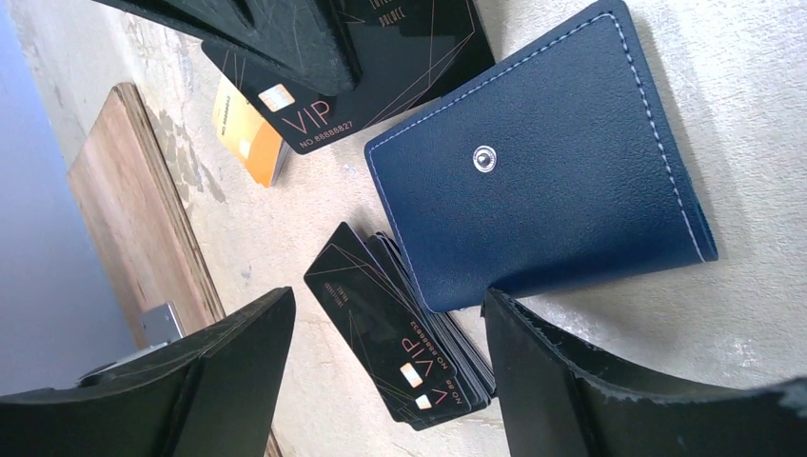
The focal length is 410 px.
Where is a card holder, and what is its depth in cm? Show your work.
Pixel: (539, 199)
Endpoints: (393, 228), (668, 126)
Apparent size = √((668 - 393)² + (228 - 126)²) = 293 px
Physical size ≈ 9.8 cm
Depth = focal length · physical size / apparent size = 410 · 9.8 / 293 = 13.7 cm
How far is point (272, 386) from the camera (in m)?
0.124
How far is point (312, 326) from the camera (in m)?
0.252
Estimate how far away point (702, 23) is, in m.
0.106
